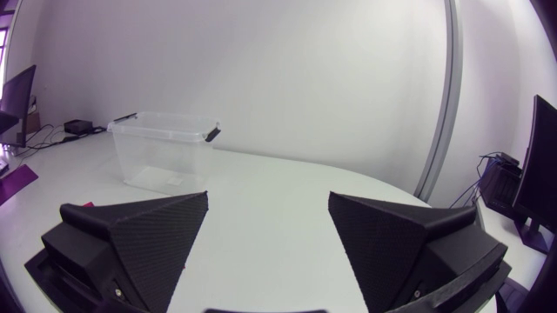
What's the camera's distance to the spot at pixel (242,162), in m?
0.717 meters or so.
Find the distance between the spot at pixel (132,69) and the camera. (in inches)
Around 28.8 inches.
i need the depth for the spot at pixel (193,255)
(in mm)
It's roughly 296 millimeters from the lens.
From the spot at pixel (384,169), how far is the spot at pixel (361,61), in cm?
Best guess: 48.3 centimeters.
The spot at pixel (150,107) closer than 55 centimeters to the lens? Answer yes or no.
no
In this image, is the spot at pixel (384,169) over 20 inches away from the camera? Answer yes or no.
yes
